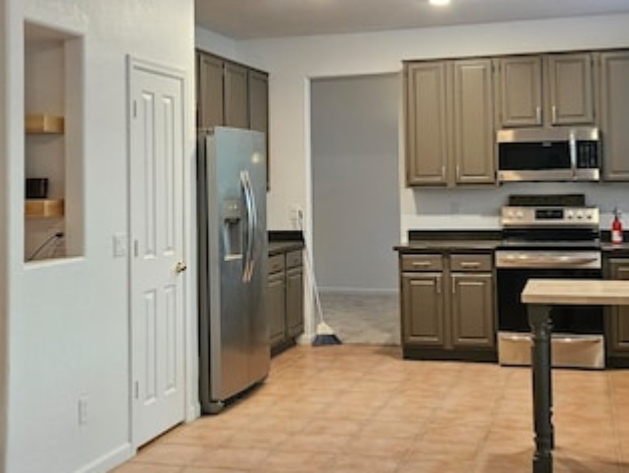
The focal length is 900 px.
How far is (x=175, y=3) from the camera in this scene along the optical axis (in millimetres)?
5018

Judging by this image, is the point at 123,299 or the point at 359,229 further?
the point at 359,229

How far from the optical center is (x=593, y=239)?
269 inches

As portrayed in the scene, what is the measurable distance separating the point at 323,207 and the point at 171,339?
591 centimetres

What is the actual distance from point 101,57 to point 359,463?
2300 millimetres

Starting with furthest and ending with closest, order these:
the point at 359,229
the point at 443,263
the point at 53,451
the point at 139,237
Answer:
the point at 359,229 → the point at 443,263 → the point at 139,237 → the point at 53,451

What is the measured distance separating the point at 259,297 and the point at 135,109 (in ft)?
5.74

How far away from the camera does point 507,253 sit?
6618mm

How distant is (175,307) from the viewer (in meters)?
5.07

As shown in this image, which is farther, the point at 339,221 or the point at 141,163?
the point at 339,221

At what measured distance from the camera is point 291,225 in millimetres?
7617

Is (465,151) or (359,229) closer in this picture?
(465,151)

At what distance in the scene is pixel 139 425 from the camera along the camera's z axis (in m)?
4.67

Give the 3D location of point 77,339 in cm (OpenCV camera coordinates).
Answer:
(-107, 46, 412)

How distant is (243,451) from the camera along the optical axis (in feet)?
15.2

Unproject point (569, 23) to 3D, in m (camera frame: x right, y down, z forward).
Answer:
(1.97, -1.65, 6.81)

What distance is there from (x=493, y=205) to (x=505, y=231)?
11.4 inches

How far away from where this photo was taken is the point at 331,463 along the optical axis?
4.40 metres

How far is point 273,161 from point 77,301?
370 centimetres

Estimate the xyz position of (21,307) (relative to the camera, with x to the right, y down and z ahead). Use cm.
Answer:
(-119, 28, 369)

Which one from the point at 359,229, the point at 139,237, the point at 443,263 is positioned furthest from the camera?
the point at 359,229

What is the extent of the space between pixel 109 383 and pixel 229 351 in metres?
1.17

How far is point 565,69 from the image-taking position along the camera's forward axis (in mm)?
6743
